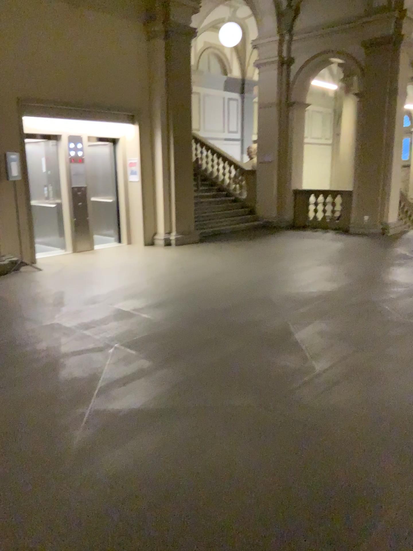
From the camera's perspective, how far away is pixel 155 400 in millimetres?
3158

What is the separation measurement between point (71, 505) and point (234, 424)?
3.56 ft

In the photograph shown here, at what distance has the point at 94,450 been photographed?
102 inches

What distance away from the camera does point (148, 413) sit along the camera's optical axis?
2988mm

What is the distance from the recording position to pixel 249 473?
2.38 m

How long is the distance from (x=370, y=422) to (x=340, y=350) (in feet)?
3.75

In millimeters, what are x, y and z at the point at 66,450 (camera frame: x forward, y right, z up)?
(2592, -784, -1017)

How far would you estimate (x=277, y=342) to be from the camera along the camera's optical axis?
4.17 meters

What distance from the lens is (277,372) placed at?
140 inches

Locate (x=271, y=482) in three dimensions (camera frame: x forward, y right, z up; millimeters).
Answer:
(2316, 330, -1072)

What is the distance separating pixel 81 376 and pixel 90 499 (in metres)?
1.40

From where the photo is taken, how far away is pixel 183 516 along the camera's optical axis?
2.08m

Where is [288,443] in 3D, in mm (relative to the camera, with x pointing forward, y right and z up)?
(2645, 476, -1001)

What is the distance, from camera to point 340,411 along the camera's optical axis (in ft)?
9.78

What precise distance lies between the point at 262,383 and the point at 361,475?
113cm

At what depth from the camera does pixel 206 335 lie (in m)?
4.36
